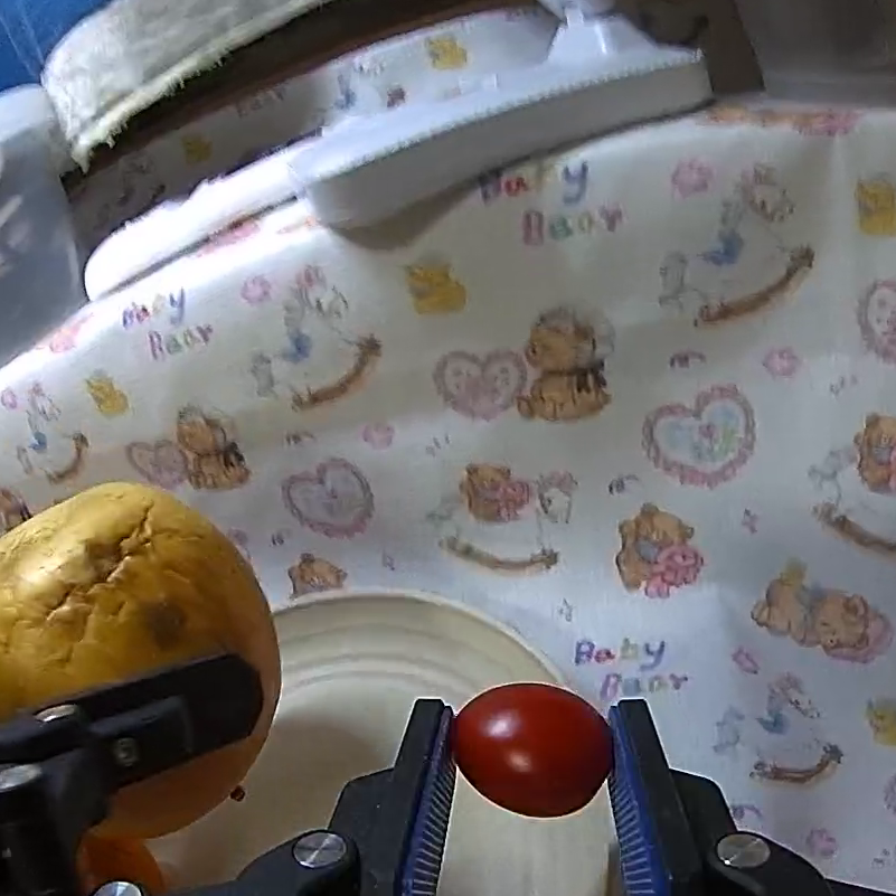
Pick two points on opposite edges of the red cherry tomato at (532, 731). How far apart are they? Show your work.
Actual span ≈ 2.3 cm
Edges: (532, 684), (532, 816)
Apparent span = 816 - 684 = 132 px
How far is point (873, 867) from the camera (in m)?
0.16
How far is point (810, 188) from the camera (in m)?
0.16
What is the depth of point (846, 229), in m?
0.17
